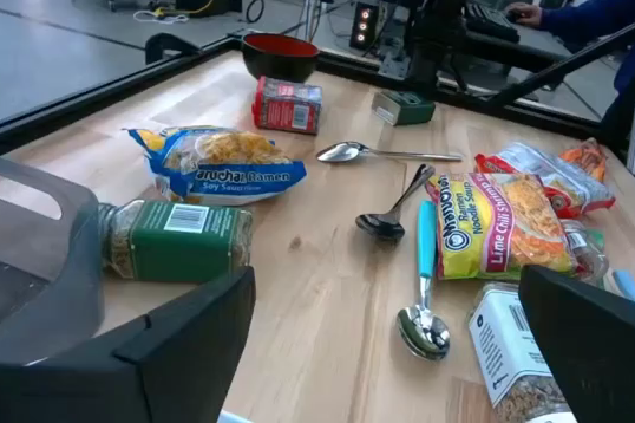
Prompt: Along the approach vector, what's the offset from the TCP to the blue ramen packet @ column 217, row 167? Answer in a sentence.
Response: Along the tool axis, the blue ramen packet @ column 217, row 167 sits beyond the tool tip by 0.21 m.

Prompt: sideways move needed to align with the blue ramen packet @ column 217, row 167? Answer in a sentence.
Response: To line the gripper up with the blue ramen packet @ column 217, row 167, it needs to move 0.12 m left.

